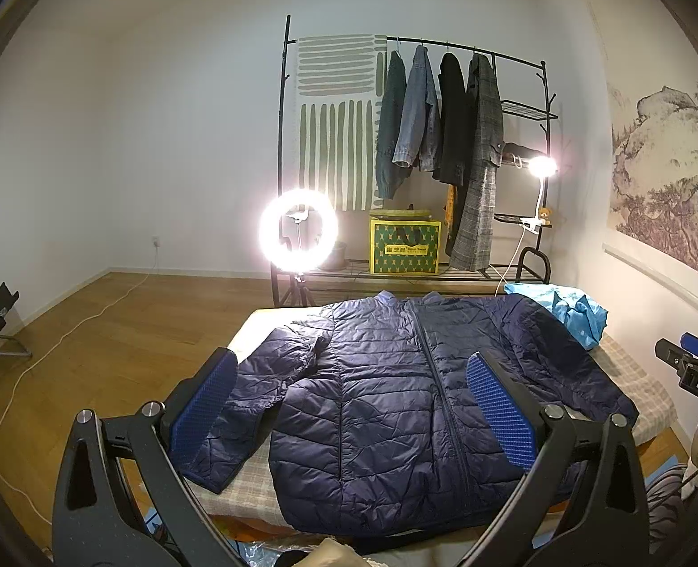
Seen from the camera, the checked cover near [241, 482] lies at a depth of 0.33 meters.
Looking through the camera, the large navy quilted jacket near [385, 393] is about 0.48 meters away.
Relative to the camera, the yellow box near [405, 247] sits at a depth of 1.27 meters.
